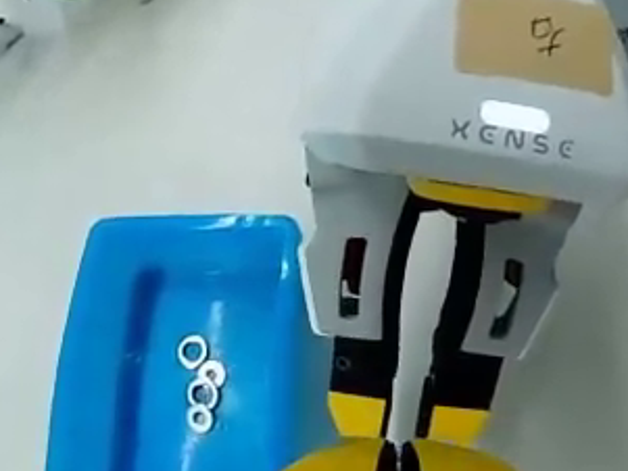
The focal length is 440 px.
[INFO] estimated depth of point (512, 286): 0.14 meters.
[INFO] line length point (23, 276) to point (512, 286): 0.32 meters.
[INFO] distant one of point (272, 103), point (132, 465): Point (272, 103).
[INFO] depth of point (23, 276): 0.28 meters.
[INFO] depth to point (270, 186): 0.29 meters.
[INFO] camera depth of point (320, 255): 0.14 meters.
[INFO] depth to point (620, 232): 0.24 meters.
